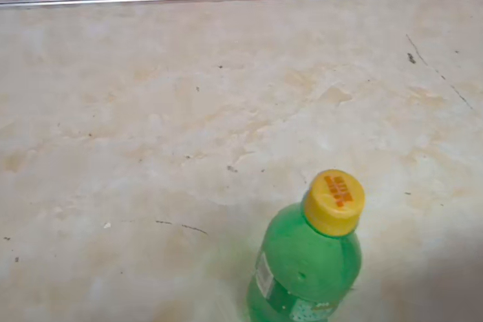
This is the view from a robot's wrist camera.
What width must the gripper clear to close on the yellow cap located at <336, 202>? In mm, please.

28 mm

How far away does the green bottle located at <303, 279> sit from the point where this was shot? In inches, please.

9.8 in

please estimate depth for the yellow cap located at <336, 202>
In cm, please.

22.0 cm

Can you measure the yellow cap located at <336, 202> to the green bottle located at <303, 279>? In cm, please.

5.4 cm

